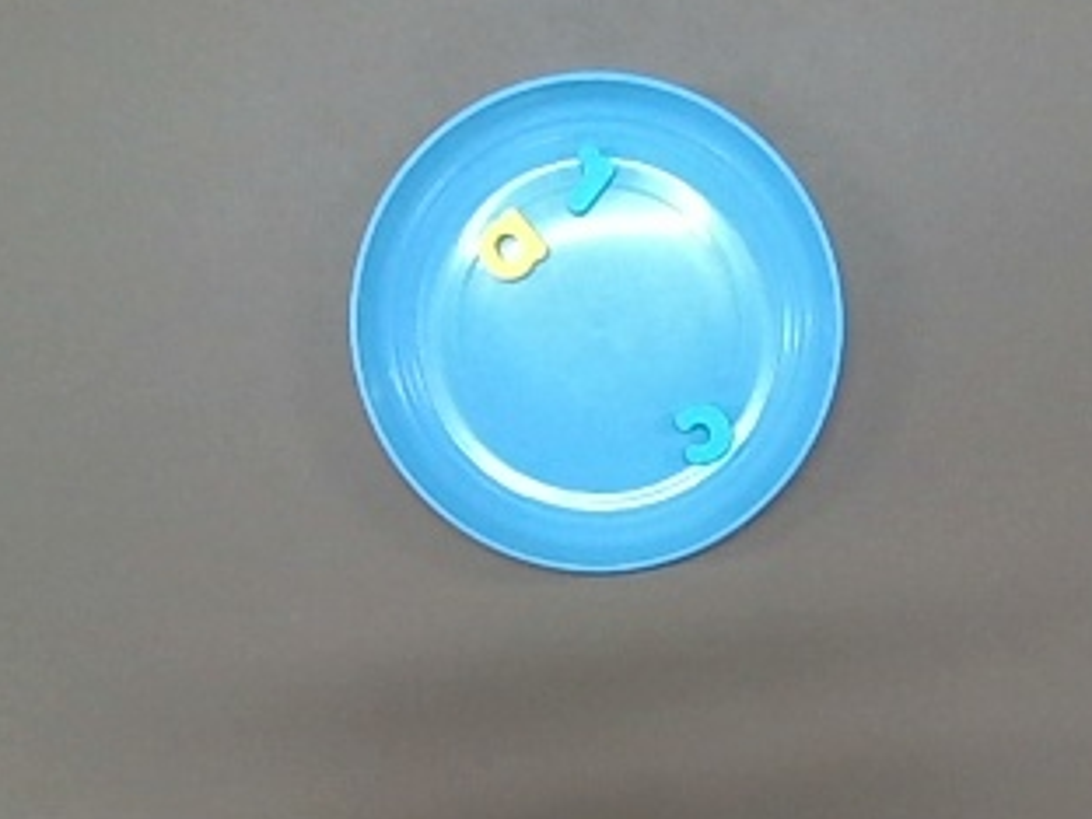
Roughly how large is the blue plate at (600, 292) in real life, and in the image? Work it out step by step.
Real size: about 19.6 cm
Edges: (596, 75), (596, 568)
Apparent size = 568 - 75 = 493 px
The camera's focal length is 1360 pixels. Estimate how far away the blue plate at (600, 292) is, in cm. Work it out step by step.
Distance = focal length * real size / apparent size = 1360 * 19.6 / 493 = 54.1 cm
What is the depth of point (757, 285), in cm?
55.6
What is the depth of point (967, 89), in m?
0.549
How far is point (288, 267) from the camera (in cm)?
56.0
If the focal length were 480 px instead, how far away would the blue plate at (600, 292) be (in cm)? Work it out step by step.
Distance = focal length * real size / apparent size = 480 * 19.6 / 493 = 19.1 cm
